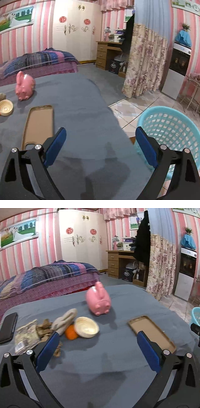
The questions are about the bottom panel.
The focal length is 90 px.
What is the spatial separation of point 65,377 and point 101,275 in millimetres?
2750

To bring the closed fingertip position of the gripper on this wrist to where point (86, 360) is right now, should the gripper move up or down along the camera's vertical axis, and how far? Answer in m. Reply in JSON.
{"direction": "down", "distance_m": 0.077}

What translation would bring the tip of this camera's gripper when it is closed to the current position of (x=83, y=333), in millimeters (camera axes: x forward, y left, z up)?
(77, 35, -27)

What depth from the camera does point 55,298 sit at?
1.276ft

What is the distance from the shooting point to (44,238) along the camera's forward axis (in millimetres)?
1888

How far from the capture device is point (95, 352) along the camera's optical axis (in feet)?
0.628

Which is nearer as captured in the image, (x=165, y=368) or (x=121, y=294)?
(x=165, y=368)

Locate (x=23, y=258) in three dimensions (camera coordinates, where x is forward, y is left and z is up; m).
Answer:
(1.773, 2.176, 1.416)

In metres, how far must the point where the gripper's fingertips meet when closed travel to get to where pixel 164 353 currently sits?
0.092

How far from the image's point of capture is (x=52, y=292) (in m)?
0.997

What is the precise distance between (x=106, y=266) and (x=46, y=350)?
3264mm

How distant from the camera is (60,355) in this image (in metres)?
0.180

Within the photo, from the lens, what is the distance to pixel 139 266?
69.04 inches

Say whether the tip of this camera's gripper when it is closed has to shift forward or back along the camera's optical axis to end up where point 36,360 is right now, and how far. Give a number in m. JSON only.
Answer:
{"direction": "back", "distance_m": 0.076}

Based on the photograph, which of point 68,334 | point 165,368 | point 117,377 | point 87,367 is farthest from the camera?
point 68,334

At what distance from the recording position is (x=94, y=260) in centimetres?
264.1

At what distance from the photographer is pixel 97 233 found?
89.23 inches

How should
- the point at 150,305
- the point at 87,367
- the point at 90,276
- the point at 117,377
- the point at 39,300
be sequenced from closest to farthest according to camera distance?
the point at 117,377, the point at 87,367, the point at 150,305, the point at 39,300, the point at 90,276

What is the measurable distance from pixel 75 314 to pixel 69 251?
2.505 meters

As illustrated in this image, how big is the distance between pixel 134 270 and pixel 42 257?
2595 mm

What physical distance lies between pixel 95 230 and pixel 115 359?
10.416 ft

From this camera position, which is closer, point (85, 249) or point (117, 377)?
point (117, 377)

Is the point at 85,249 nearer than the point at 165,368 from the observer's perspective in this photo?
No

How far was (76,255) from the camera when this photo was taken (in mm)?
2266

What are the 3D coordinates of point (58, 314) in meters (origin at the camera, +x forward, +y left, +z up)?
(0.298, 0.138, -0.024)

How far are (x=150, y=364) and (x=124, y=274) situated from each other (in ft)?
7.698

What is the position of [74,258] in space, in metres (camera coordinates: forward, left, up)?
(2.272, 0.681, 1.327)
